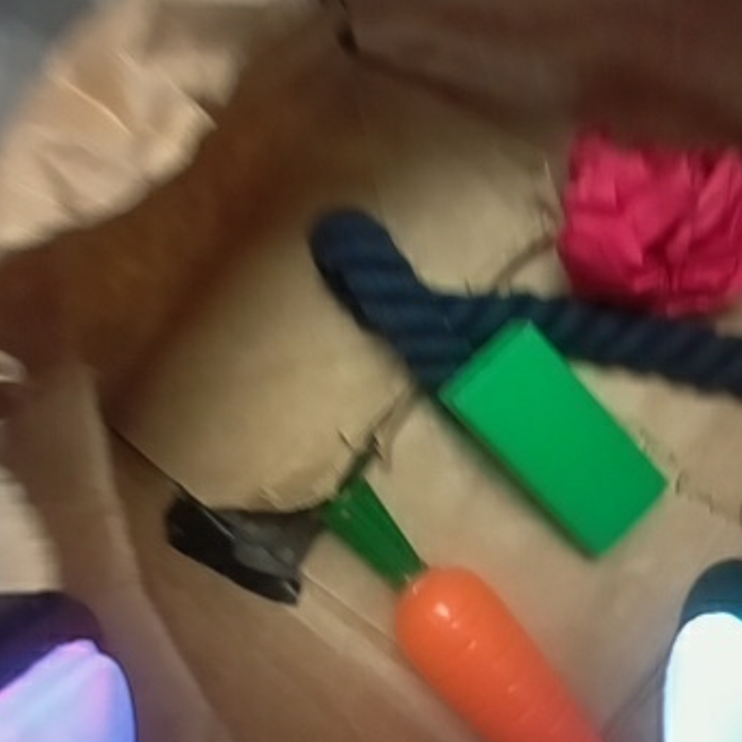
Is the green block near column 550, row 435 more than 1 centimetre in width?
yes
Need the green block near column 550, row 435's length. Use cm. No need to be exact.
roughly 6 centimetres
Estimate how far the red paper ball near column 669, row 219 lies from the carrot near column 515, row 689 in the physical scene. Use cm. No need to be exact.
roughly 12 centimetres
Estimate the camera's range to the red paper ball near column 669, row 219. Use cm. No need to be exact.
roughly 17 centimetres
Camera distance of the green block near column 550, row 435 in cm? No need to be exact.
roughly 18 centimetres
